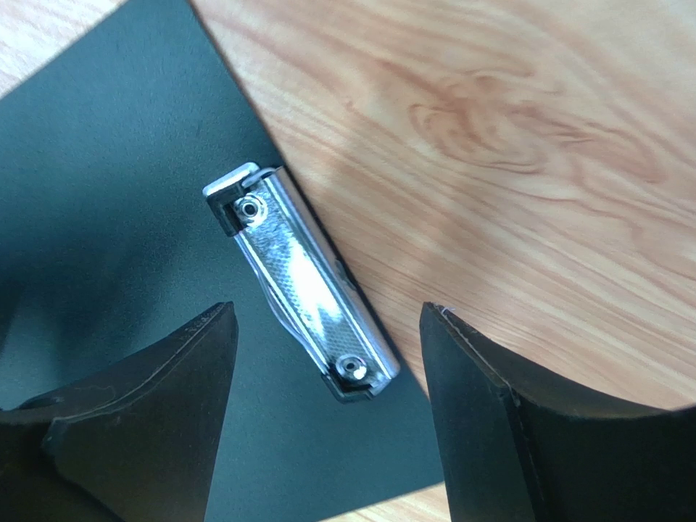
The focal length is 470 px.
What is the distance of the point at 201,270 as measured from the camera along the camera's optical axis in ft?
0.569

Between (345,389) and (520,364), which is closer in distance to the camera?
(520,364)

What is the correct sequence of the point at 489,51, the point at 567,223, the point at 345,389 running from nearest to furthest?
the point at 489,51, the point at 567,223, the point at 345,389

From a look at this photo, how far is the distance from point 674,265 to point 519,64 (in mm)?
89

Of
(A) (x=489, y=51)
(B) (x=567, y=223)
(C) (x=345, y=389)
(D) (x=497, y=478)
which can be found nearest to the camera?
(D) (x=497, y=478)

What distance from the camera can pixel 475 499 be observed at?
0.306 ft

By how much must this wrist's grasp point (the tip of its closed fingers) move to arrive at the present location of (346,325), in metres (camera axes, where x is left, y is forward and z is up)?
(-0.007, 0.027, -0.008)

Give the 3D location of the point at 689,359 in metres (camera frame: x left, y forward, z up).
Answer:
(-0.128, 0.179, -0.037)

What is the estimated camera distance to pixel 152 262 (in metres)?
0.173

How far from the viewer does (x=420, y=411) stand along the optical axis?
0.195 metres

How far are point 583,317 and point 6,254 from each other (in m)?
0.220

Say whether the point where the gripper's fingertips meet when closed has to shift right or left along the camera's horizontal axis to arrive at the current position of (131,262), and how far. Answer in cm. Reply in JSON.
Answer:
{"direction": "left", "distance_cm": 7.5}

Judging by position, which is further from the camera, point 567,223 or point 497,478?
point 567,223

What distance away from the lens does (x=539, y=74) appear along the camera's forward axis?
14.2 cm

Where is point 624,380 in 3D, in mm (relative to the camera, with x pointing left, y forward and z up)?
(-107, 185, -47)

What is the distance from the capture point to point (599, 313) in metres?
0.174

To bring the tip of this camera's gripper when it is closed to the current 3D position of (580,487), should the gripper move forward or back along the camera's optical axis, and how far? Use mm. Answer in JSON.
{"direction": "back", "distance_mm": 91}

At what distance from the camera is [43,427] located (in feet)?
0.163

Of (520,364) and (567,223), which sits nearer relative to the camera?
(520,364)

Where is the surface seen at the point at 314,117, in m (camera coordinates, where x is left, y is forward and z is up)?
(0.011, 0.150, 0.046)

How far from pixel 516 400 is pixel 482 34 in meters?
0.110

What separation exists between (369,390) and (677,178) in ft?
0.420

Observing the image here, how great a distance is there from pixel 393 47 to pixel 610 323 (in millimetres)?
125

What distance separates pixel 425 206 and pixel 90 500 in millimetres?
127

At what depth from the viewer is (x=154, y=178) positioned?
16.0 cm

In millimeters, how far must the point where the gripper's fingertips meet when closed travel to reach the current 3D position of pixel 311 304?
24

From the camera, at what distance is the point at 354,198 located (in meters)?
0.160
